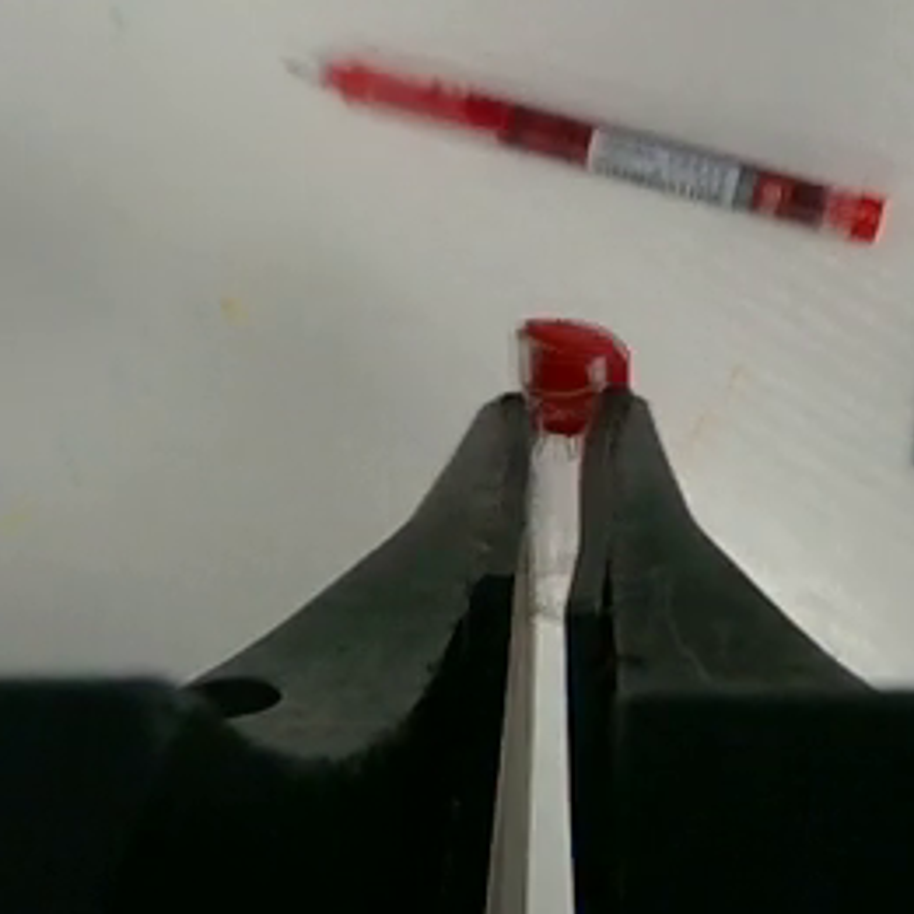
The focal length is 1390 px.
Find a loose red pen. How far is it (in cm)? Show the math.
Position in the image: (586, 152)
Endpoints: (312, 70), (881, 222)
Apparent span = √((881 - 312)² + (222 - 70)²) = 589 px
Actual span ≈ 11.7 cm
Distance from the camera = focal length × actual span / apparent span = 1390 × 11.7 / 589 = 27.6 cm
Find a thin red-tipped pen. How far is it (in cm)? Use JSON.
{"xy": [569, 355], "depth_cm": 14.6}
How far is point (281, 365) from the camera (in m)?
0.286
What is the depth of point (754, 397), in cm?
27.4
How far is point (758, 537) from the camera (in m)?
0.277
